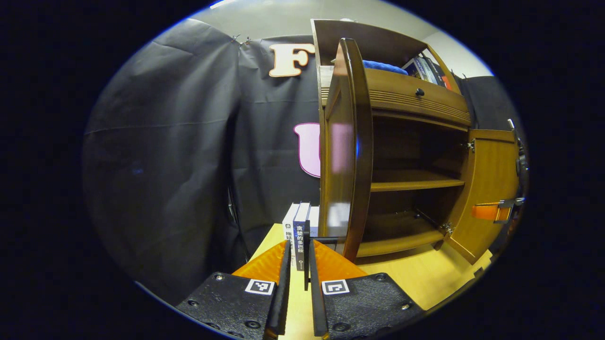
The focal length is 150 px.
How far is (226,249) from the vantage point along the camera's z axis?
0.539m

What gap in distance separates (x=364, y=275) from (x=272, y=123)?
0.712 meters

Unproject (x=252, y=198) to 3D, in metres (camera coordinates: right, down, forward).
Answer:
(-0.229, 0.142, 0.664)

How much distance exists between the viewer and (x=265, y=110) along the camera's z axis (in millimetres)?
653

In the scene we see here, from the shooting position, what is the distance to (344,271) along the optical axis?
7.8cm

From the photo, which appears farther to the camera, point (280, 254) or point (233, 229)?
point (233, 229)

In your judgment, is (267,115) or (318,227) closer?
(318,227)

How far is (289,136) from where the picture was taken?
70.1 centimetres

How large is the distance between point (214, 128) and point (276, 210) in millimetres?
529

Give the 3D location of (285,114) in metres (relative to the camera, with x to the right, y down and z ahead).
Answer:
(-0.079, -0.313, 0.673)

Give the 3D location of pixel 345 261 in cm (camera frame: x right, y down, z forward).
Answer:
(3.3, 7.6, 9.1)

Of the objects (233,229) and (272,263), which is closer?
(272,263)

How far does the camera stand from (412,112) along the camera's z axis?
0.263 meters

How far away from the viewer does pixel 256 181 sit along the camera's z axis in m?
0.681

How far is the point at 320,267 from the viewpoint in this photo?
8.6 cm

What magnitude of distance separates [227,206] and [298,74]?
795mm

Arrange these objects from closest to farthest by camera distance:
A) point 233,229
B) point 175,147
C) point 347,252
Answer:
point 347,252
point 175,147
point 233,229

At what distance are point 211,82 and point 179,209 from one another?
524mm

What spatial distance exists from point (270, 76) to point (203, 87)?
14.88 inches

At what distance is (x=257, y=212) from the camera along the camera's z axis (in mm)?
702

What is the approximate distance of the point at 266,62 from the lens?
0.604m

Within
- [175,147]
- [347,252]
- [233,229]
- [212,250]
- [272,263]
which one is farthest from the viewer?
[233,229]

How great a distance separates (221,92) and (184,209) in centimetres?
49.9
